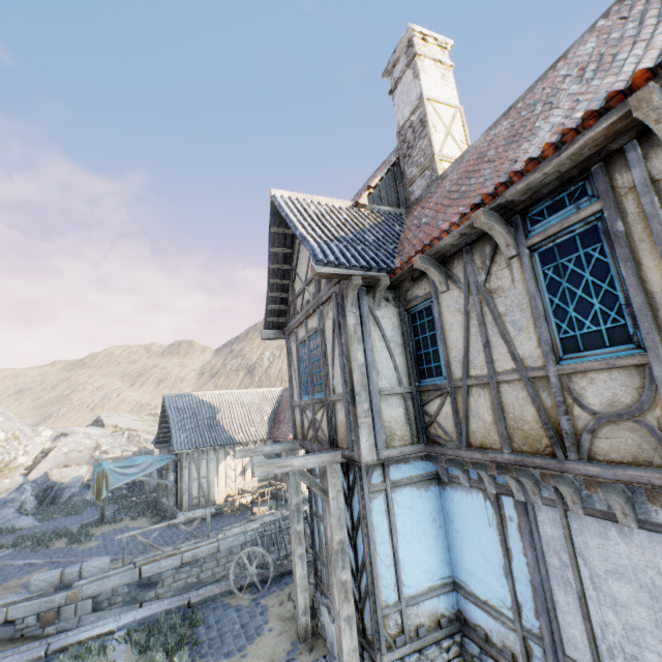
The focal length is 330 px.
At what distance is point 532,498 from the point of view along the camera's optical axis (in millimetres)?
4352

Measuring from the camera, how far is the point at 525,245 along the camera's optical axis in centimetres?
378

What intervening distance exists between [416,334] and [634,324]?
10.1ft

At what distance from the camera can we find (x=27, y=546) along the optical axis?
14.8 m

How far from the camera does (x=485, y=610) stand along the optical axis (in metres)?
5.08

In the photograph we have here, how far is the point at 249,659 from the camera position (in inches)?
268

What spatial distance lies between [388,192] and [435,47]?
14.0ft

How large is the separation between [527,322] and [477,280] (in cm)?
90

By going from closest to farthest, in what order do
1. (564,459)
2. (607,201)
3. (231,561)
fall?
(607,201), (564,459), (231,561)

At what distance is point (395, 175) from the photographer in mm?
9789

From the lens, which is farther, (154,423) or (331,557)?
(154,423)

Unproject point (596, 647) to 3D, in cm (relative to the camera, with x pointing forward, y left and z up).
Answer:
(369, -296, -352)

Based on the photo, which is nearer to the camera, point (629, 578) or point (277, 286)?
point (629, 578)

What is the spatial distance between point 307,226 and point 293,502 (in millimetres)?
6204

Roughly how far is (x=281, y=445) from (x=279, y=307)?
3.60 metres

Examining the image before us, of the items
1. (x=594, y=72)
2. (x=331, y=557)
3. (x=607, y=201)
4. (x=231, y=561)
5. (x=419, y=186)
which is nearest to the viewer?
(x=607, y=201)

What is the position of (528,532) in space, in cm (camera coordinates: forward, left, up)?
(441, -263, -268)

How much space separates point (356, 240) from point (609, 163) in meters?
3.95

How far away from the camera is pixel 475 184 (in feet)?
16.1

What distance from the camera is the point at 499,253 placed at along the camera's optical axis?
415 centimetres

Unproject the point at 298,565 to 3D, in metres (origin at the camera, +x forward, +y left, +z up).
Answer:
(7.42, 0.73, -5.25)

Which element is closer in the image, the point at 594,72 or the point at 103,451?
the point at 594,72

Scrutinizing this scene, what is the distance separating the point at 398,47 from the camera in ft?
30.8
